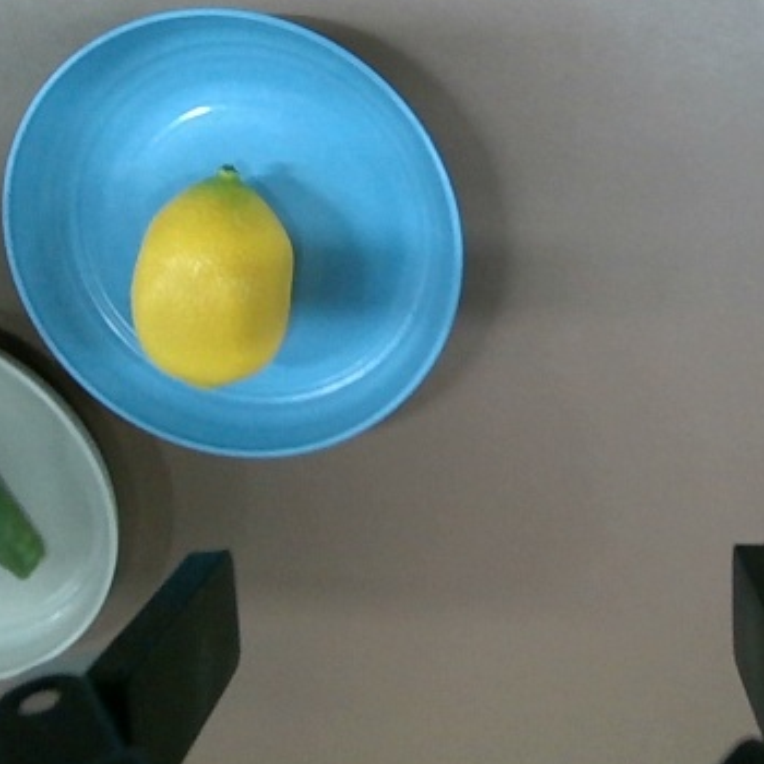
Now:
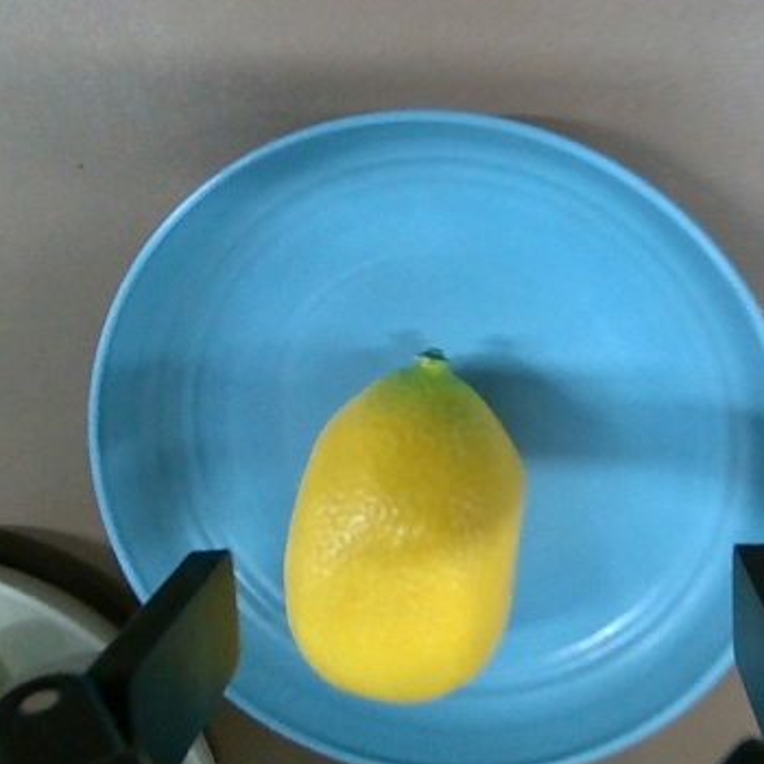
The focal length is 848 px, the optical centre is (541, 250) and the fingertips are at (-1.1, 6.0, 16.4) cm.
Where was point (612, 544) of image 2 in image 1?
[350, 324]
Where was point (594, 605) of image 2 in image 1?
[333, 359]
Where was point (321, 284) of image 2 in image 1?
[160, 128]
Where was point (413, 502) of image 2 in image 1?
[205, 249]
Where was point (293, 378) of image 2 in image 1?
[145, 193]
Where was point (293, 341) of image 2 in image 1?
[143, 167]
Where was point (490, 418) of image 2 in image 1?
[264, 209]
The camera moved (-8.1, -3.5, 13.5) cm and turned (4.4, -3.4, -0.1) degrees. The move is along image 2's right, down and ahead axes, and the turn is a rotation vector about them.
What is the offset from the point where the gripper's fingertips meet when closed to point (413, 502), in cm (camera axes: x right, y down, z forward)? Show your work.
Same point in image 1: (205, 249)
Lens distortion: small
Corrected for the turn = (205, 249) rotated by (-4.4, 3.4, 0.1) degrees = (261, 313)
Parallax in y = 313 - 502 = -189 px
Pixels from centre = 313 - 250 = 63 px
Depth = (focal length * move down - pixels from centre * move ahead) / parallax = (848 * (-3.5) - 63 * 13.5) / (-189) = (-2968 - 850.5) / (-189) = -3818.5 / (-189) = 20.2 cm
Right of the camera = (x - centre x) * depth / focal length = (413 - 541) * 20.2 / 848 = -3.0 cm
Down from the camera = (y - centre y) * depth / focal length = (502 - 250) * 20.2 / 848 = 6.0 cm
Offset = (right, down, depth) - fingertips = (-3.0, 6.0, 20.2) - (-1.1, 6.0, 16.4) = (-1.9, 0.0, 3.8) cm
Would the fingertips close on that exact spot? no
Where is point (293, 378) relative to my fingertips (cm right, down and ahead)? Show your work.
Same point in image 1: (145, 193)
Lens distortion: small
Corrected for the turn = (145, 193) rotated by (-4.4, 3.4, 0.1) degrees = (206, 258)
Parallax in y = 258 - 378 = -120 px
Pixels from centre = 258 - 250 = 8 px
Depth = (focal length * move down - pixels from centre * move ahead) / parallax = (848 * (-3.5) - 8 * 13.5) / (-120) = (-2968 - 108) / (-120) = -3076 / (-120) = 25.6 cm
Right of the camera = (x - centre x) * depth / focal length = (293 - 541) * 25.6 / 848 = -7.5 cm
Down from the camera = (y - centre y) * depth / focal length = (378 - 250) * 25.6 / 848 = 3.9 cm
Offset = (right, down, depth) - fingertips = (-7.5, 3.9, 25.6) - (-1.1, 6.0, 16.4) = (-6.4, -2.1, 9.2) cm
Would the fingertips close on that exact spot? no
